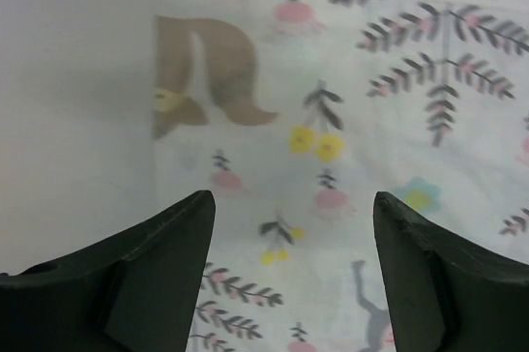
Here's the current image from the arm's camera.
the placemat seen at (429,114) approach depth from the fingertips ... 5.6cm
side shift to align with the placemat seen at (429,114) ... 6.9cm right
